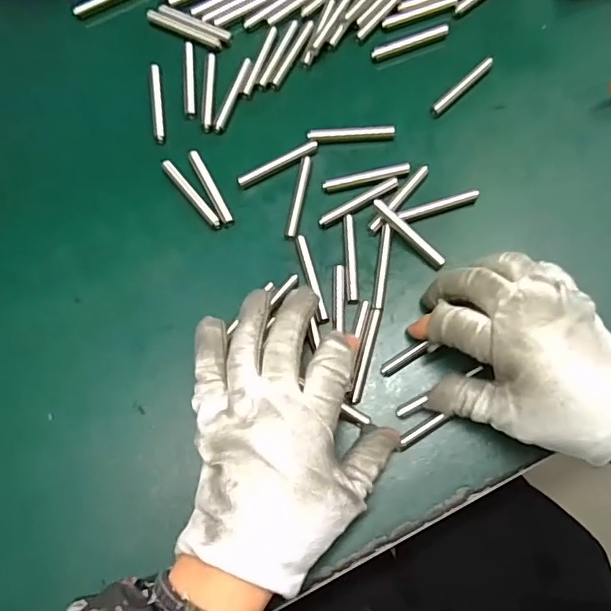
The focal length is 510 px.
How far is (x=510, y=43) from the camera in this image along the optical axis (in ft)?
1.224

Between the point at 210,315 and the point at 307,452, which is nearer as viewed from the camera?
the point at 307,452

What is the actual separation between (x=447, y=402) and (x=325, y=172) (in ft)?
0.574

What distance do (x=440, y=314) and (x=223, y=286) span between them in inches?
5.46

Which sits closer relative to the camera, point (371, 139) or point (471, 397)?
point (471, 397)

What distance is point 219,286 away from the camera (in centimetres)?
33.2

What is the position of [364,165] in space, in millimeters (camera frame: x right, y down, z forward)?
(42, -94, 355)

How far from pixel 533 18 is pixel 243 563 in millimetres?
414

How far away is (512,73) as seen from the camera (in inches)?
14.38

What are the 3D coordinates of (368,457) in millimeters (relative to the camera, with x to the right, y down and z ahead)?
(35, 83, 266)

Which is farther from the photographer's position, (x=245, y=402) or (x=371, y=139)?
(x=371, y=139)

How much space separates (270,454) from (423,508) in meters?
0.099

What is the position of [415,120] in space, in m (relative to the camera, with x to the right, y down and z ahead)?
(0.078, -0.126, 0.358)

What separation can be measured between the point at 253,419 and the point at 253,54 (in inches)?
10.49

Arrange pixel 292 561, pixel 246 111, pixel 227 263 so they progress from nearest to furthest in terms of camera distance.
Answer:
1. pixel 292 561
2. pixel 227 263
3. pixel 246 111

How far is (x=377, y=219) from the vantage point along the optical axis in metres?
0.329

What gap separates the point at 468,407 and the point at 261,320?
12.5 centimetres

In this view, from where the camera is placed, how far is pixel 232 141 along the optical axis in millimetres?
369

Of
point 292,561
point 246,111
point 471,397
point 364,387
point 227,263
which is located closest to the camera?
point 292,561

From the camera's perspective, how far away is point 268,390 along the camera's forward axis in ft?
0.865

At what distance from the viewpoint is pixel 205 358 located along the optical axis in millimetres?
295

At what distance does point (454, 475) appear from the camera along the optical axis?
27.8 cm

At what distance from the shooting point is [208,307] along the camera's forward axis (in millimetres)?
328
